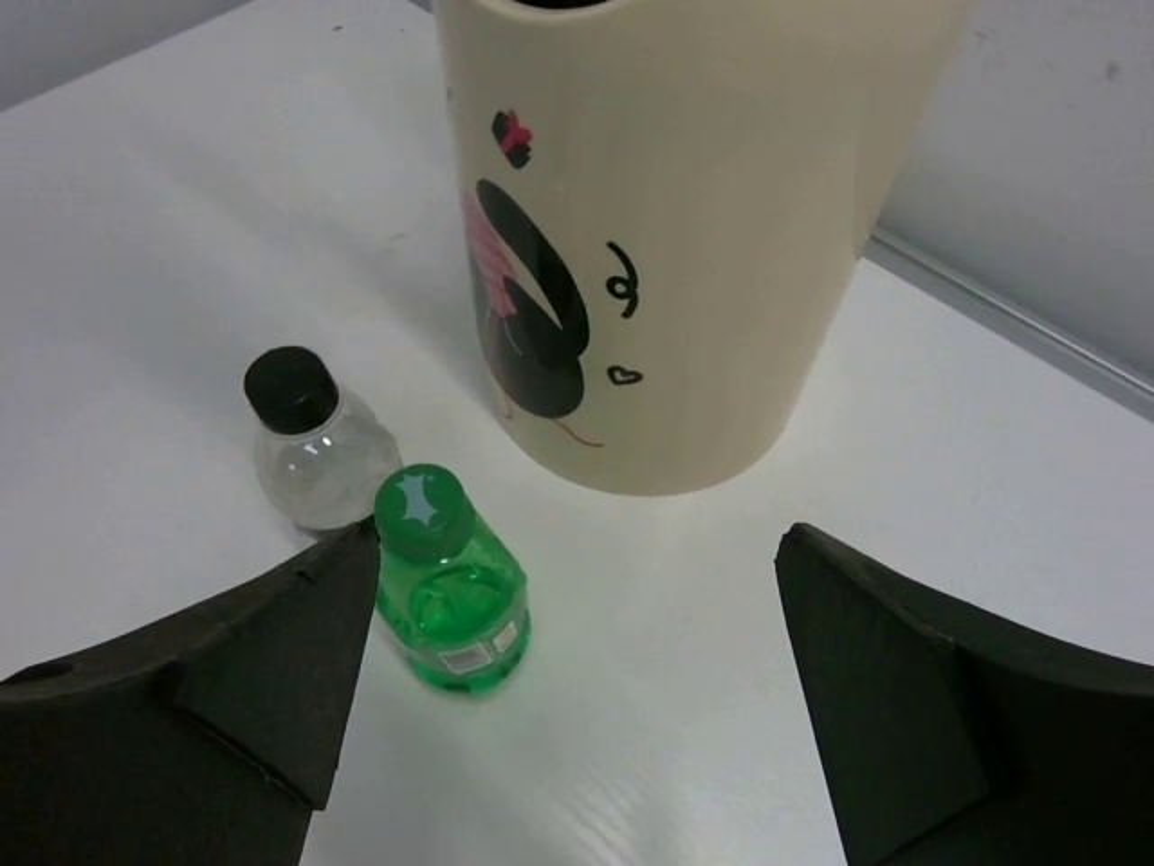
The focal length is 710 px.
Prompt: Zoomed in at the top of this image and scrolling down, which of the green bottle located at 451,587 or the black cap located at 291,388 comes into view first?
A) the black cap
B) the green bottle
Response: A

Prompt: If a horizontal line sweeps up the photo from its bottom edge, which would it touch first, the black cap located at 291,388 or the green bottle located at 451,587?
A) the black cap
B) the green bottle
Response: B

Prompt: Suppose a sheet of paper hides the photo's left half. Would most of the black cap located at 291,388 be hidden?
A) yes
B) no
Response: A

